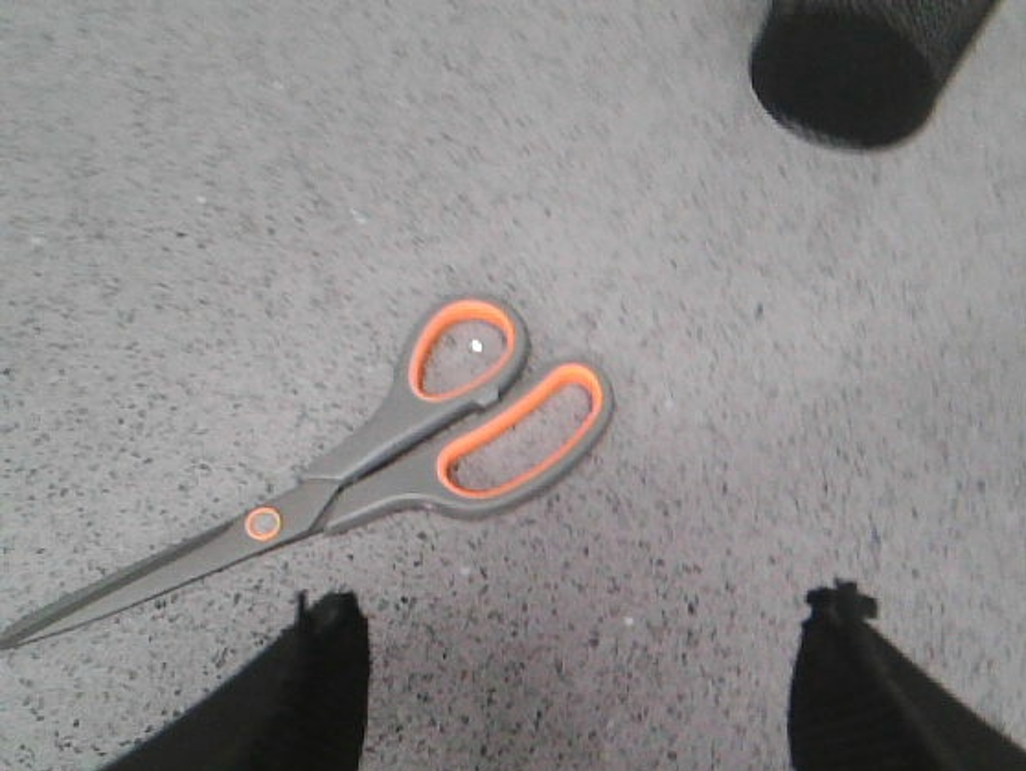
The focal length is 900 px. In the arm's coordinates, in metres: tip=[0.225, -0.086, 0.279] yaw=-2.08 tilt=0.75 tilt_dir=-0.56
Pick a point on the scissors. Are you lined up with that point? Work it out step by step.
Scissors: pixel (390, 468)
Spot straight below the gripper: (540, 732)
Offset right in the picture ≈ -0.052 m
Offset up in the picture ≈ 0.079 m
Picture right, in the arm's axes = (cos(yaw), sin(yaw)) = (cos(-2.08), sin(-2.08)) = (-0.487, -0.873)
Picture up, in the arm's axes = (-sin(yaw), cos(yaw)) = (0.873, -0.487)
Move = offset right × picture right + offset up × picture up = -0.052 × (-0.487, -0.873) + 0.079 × (0.873, -0.487) = (0.094, 0.007) m
New position = tip + move = (0.225, -0.086) + (0.094, 0.007) = (0.319, -0.079) m
Length of the move = √(0.094² + 0.007²) = 0.094 m
Lined up (within 0.02 m)? 0.094 ≥ 0.02, so no
